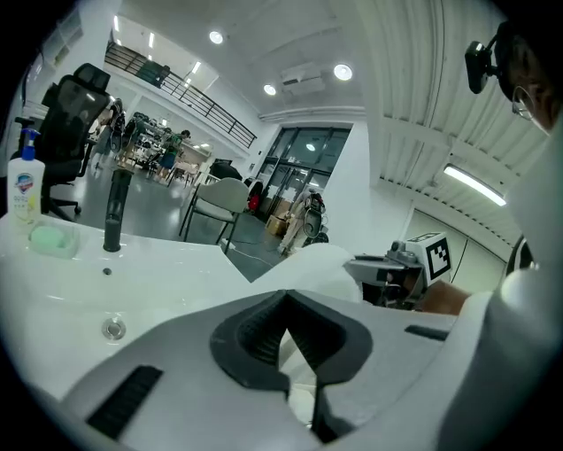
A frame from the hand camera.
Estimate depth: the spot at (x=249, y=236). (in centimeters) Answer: 258.9
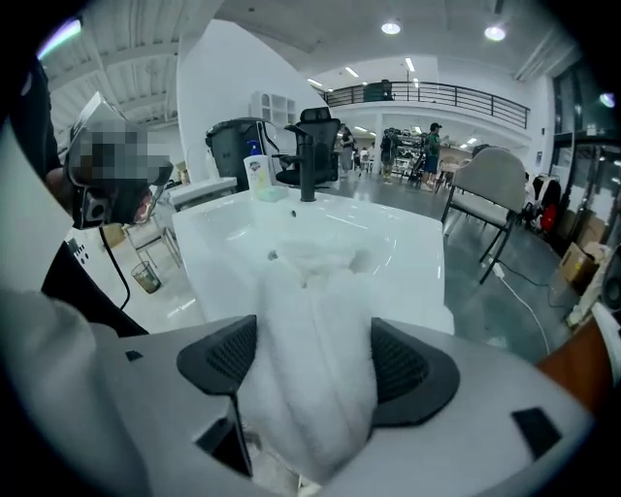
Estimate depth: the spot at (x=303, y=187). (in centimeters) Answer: 40.6
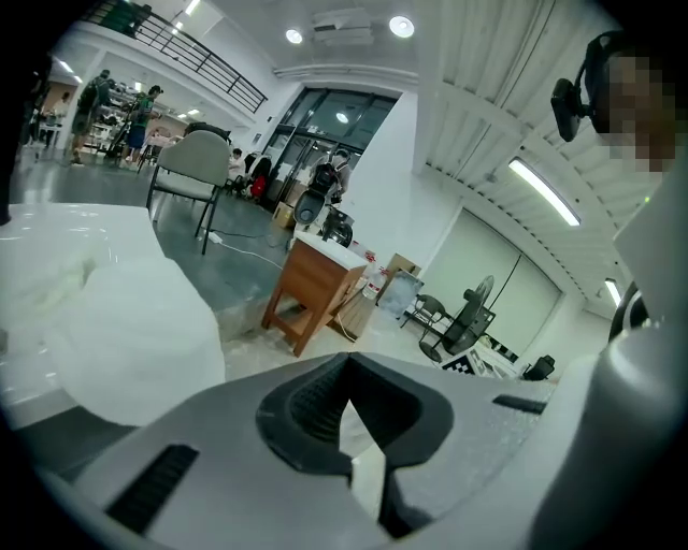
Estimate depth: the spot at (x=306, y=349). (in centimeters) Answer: 119.3
